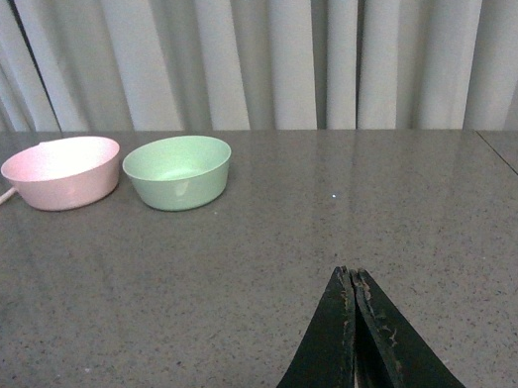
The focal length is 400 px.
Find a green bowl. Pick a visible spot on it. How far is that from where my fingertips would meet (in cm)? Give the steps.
Where the fingertips would meet: pixel (334, 276), depth ≈ 10.0 cm
Green bowl: pixel (180, 185), depth ≈ 39.9 cm
Forward = object depth − fingertip depth = 39.9 − 10.0 = 29.9 cm
Right of the fingertips ≈ -13.2 cm
Down from the fingertips ≈ -2.5 cm
Distance = √(forward² + right² + down²) = √(29.9² + (-13.2)² + (-2.5)²) = 32.8 cm
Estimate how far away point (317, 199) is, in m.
0.45
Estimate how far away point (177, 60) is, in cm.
62.1
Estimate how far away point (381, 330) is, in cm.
7.4
